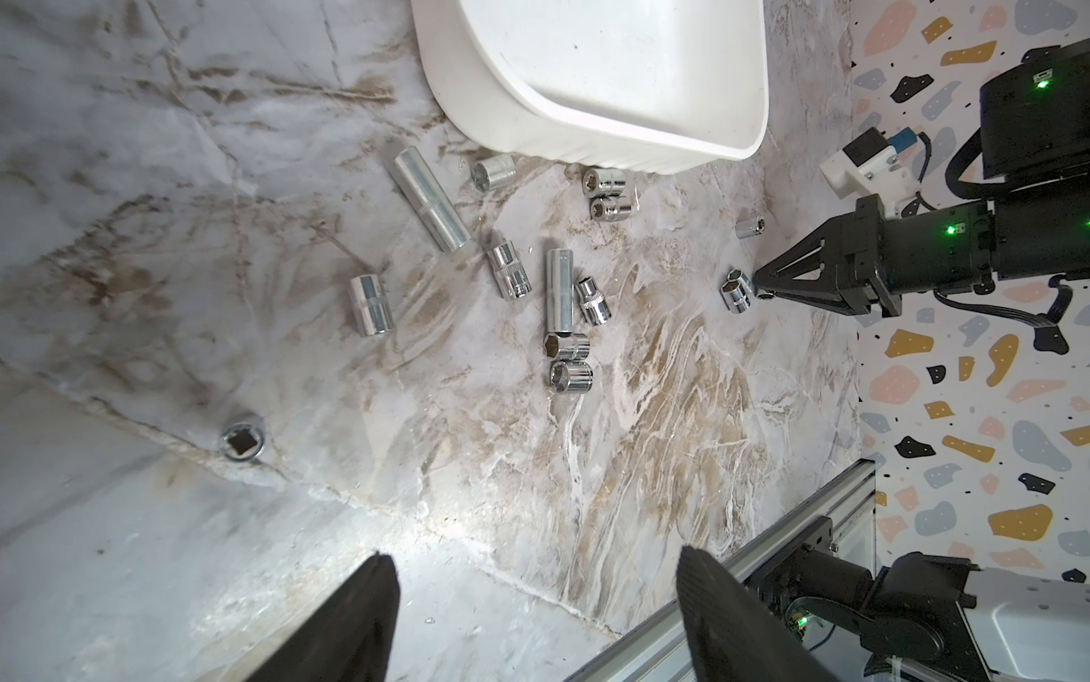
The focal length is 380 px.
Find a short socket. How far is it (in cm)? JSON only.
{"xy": [592, 299], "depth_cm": 24.7}
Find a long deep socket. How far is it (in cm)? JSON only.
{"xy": [410, 171], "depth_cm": 17.9}
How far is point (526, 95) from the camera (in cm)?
15.3
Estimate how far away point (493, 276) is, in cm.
22.0
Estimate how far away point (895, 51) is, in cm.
54.1
